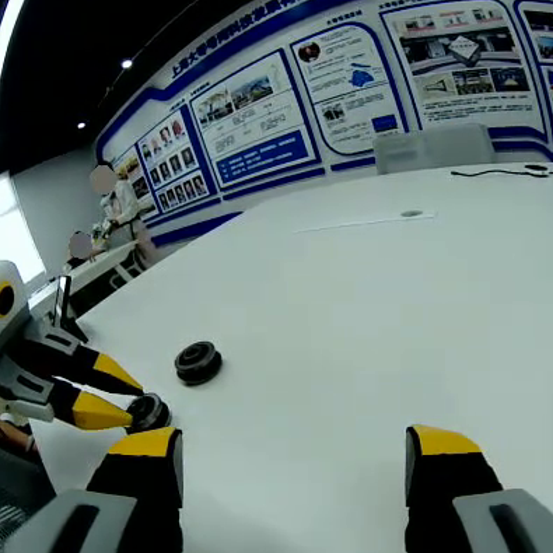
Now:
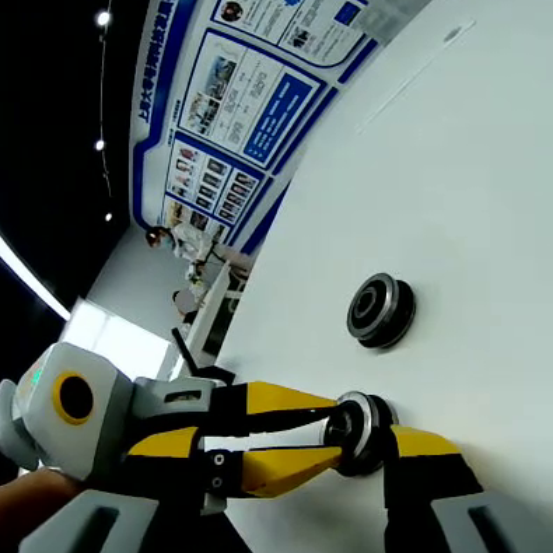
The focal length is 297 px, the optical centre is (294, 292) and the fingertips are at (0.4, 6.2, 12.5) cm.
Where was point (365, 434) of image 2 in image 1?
[149, 416]
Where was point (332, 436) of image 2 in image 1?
[132, 408]
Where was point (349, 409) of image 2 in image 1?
[147, 400]
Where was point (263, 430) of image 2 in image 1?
[95, 386]
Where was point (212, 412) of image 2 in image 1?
[72, 357]
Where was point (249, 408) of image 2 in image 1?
[95, 365]
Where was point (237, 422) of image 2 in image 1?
[84, 372]
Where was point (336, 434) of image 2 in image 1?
[134, 409]
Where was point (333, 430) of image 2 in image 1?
[134, 406]
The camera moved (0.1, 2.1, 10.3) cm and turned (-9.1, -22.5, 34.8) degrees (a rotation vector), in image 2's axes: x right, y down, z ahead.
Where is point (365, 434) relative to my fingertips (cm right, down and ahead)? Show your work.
Same point in image 1: (149, 416)
Lens distortion: too large to triangulate
Depth ≈ 11.8 cm
Right of the camera ≈ 3.2 cm
Down from the camera ≈ 6.3 cm
Offset = (right, down, depth) - fingertips = (3.2, 6.3, 11.8) - (0.4, 6.2, 12.5) = (2.8, 0.1, -0.7) cm
Is that point where the fingertips would close? maybe
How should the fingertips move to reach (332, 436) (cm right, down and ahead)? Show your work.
Same point in image 1: (132, 408)
Lens distortion: too large to triangulate
Depth ≈ 13.5 cm
Right of the camera ≈ 1.9 cm
Down from the camera ≈ 7.2 cm
Offset = (right, down, depth) - fingertips = (1.9, 7.2, 13.5) - (0.4, 6.2, 12.5) = (1.5, 1.0, 1.0) cm
Is that point where the fingertips would close? maybe
